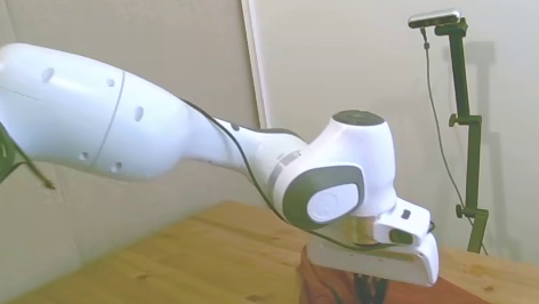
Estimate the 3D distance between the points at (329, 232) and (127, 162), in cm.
33.8
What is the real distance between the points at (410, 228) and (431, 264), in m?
0.062
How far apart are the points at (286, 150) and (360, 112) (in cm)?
10.9
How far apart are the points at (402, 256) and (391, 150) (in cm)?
15.9
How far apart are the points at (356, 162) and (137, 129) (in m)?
0.268
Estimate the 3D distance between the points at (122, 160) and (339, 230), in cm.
32.9
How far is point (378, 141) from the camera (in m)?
0.572
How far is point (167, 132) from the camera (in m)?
0.450
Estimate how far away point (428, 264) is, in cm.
61.8
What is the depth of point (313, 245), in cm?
70.3
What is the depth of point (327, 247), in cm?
69.3
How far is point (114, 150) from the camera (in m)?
0.427
